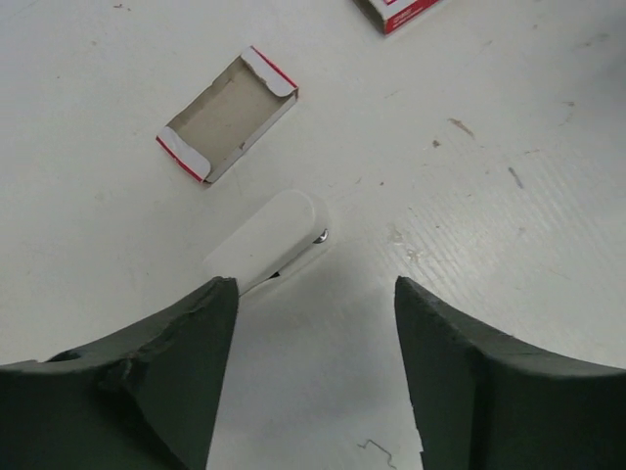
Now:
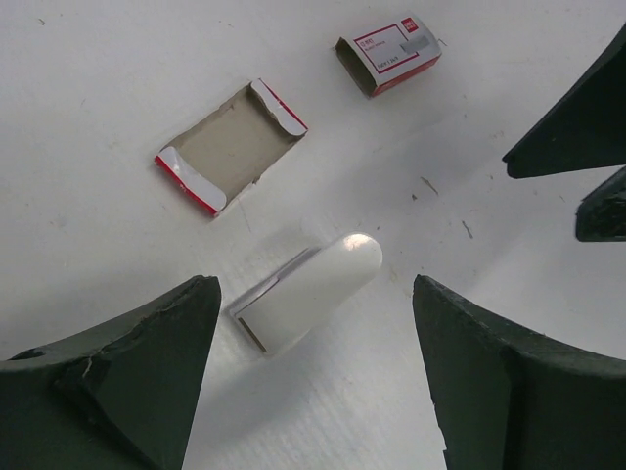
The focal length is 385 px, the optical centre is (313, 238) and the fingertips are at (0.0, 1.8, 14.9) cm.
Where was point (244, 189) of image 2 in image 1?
[231, 155]
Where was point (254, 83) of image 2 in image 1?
[245, 53]
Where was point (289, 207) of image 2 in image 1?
[280, 168]
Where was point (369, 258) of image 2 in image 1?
[301, 216]
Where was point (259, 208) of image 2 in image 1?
[251, 172]
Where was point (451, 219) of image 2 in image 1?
[491, 166]
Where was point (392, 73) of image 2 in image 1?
[404, 2]
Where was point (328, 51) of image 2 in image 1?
out of view
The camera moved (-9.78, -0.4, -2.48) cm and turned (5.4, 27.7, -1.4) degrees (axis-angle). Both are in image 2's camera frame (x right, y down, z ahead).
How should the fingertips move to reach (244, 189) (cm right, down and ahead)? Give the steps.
Match in image 1: (231, 155)
Lens distortion: small
Without the rotation = (231, 155) rotated by (-5.4, -27.7, 1.4) degrees = (0, 171)
Shift in x = 0 − 244 = -244 px
Pixels from centre = 0 − 313 = -313 px
Depth = (focal length × move right − pixels from centre × move ahead) ÷ shift = (385 × (-9.78) − (-313) × (-2.48)) ÷ (-244) = (-3765.3 − 776.24) ÷ (-244) = -4541.54 ÷ (-244) = 18.6 cm
Right of the camera = (x − centre x) × depth ÷ focal length = (244 − 313) × 18.6 ÷ 385 = -3.3 cm
Down from the camera = (y − centre y) × depth ÷ focal length = (189 − 238) × 18.6 ÷ 385 = -2.4 cm
From the fingertips = (right, down, depth) − fingertips = (-3.3, -2.4, 18.6) − (0.0, 1.8, 14.9) = (-3.3, -4.2, 3.7) cm
Would closing now pinch that exact spot? no
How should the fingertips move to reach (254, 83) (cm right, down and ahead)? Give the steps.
Match in image 1: (245, 53)
Lens distortion: small
Without the rotation = (245, 53) rotated by (-5.4, -27.7, 1.4) degrees = (30, 55)
Shift in x = 30 − 254 = -224 px
Pixels from centre = 30 − 313 = -283 px
Depth = (focal length × move right − pixels from centre × move ahead) ÷ shift = (385 × (-9.78) − (-283) × (-2.48)) ÷ (-224) = (-3765.3 − 701.84) ÷ (-224) = -4467.14 ÷ (-224) = 19.9 cm
Right of the camera = (x − centre x) × depth ÷ focal length = (254 − 313) × 19.9 ÷ 385 = -3.0 cm
Down from the camera = (y − centre y) × depth ÷ focal length = (83 − 238) × 19.9 ÷ 385 = -8.0 cm
From the fingertips = (right, down, depth) − fingertips = (-3.0, -8.0, 19.9) − (0.0, 1.8, 14.9) = (-3.0, -9.8, 5.0) cm
Would closing now pinch that exact spot? no
